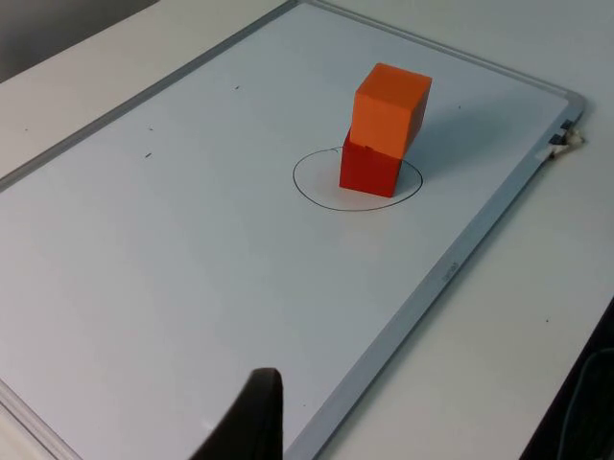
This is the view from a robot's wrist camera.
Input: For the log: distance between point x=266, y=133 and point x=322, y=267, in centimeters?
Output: Straight line: 18 cm.
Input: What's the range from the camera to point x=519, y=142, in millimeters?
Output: 591 mm.
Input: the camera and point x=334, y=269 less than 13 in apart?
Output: Nope.
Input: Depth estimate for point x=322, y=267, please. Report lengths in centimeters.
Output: It's about 48 cm away.
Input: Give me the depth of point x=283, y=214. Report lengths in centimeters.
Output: That's 52 cm.
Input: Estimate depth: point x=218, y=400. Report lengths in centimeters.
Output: 41 cm or so.
